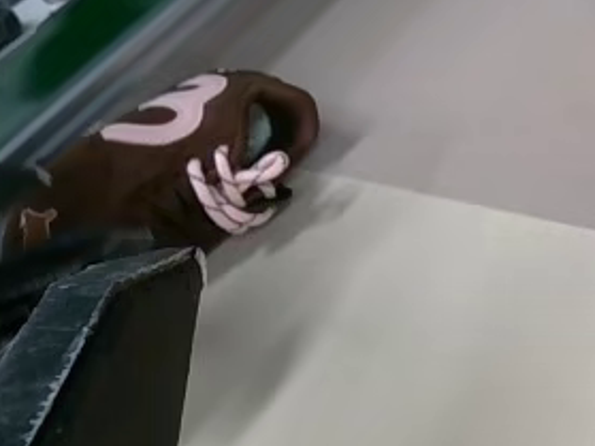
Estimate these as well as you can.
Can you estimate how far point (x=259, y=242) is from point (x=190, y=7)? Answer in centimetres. 14.7
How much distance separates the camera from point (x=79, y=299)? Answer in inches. 3.1
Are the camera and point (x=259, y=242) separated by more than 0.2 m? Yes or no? Yes.
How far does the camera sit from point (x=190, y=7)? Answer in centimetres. 45.9
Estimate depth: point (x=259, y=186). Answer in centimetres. 38.2
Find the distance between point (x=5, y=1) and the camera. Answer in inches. 44.5
